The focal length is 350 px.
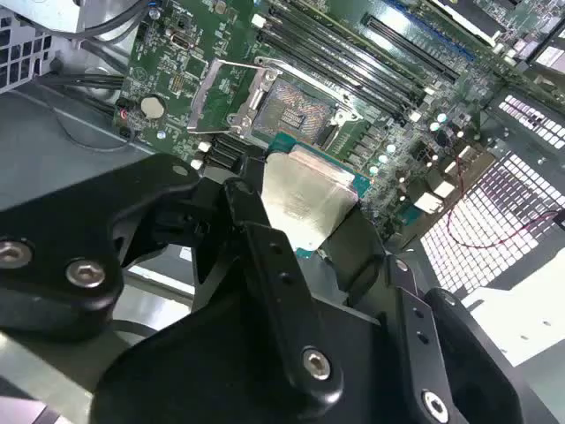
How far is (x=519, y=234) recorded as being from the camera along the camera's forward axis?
248 millimetres

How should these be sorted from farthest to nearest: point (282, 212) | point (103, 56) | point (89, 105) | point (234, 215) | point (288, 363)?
point (89, 105) → point (103, 56) → point (282, 212) → point (234, 215) → point (288, 363)

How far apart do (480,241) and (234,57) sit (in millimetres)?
248

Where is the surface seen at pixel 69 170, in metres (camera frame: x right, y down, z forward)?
(-0.162, -0.031, 0.266)

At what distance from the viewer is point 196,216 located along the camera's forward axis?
10.2cm

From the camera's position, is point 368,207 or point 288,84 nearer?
point 288,84

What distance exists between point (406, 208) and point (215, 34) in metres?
0.246

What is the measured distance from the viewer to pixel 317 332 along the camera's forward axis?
6.7 centimetres

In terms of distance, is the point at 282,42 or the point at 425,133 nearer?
the point at 282,42

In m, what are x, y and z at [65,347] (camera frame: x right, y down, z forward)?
(-0.035, 0.022, 0.057)

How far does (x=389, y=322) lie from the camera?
90 mm

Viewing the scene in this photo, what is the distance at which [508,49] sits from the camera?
0.277 meters

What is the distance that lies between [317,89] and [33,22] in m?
0.200

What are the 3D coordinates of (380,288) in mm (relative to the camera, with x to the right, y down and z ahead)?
(31, 24, 108)

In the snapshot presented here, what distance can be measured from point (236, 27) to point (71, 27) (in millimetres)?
118

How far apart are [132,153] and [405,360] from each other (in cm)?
30.4

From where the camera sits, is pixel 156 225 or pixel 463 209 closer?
pixel 156 225

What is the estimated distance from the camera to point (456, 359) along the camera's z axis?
96 millimetres

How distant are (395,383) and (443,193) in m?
0.288

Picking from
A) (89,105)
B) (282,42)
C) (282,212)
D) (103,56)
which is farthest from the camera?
(89,105)

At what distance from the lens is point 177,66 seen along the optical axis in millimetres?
292

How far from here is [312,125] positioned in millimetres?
314

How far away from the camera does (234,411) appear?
56 mm
